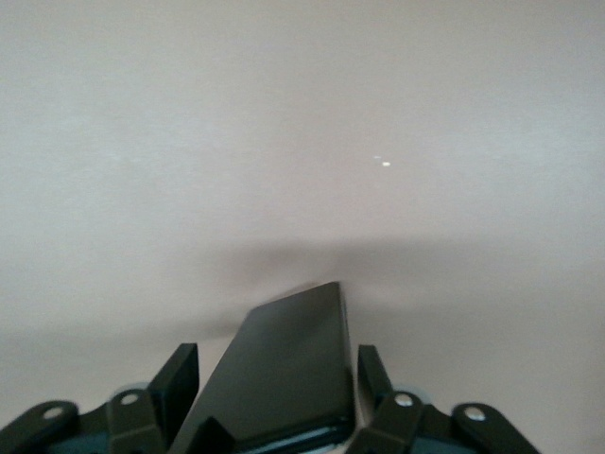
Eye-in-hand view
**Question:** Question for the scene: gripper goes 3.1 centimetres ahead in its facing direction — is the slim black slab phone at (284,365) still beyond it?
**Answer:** No

